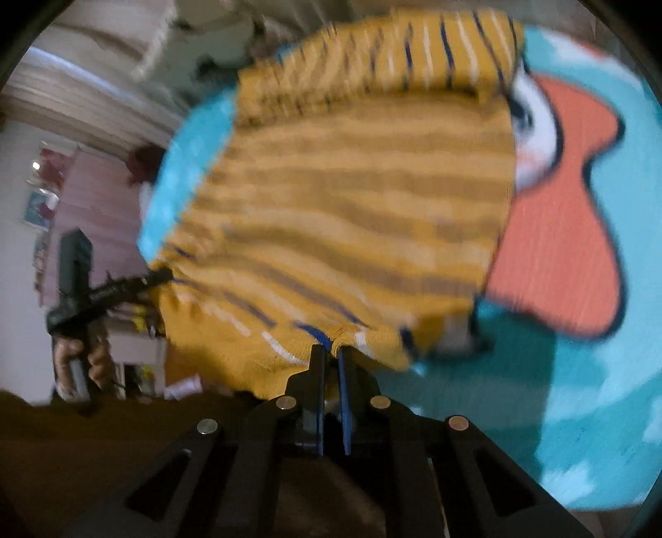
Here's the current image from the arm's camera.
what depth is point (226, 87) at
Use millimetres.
around 461 mm
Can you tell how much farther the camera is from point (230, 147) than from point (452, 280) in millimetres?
around 166 mm
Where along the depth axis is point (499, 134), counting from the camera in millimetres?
around 136 mm
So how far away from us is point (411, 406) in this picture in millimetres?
around 154 mm
